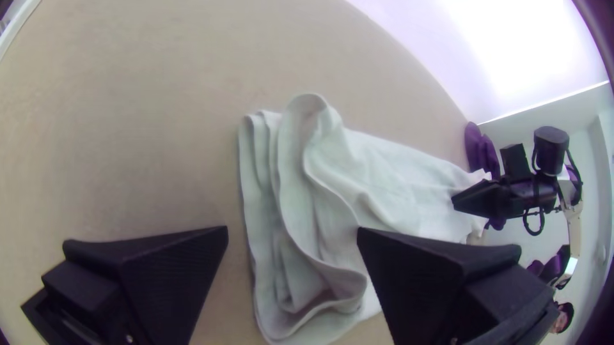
**Question:** is the camera less than 200 mm away from the point at (229,45)
[A] No
[B] Yes
**Answer:** B

**Question:** Give the depth of the point at (307,114) relative to the camera.
[A] 237 mm
[B] 123 mm
**Answer:** B

**Question:** Is the point at (392,289) in excess of 47 mm from the lens?
[A] No
[B] Yes
**Answer:** B

**Question:** Quick sanity check: the point at (270,43) more than 90 mm out from the camera?
[A] Yes
[B] No
**Answer:** A

**Question:** The point at (343,216) — depth?
[A] 496 mm
[B] 119 mm
[C] 1012 mm
[D] 243 mm
**Answer:** B

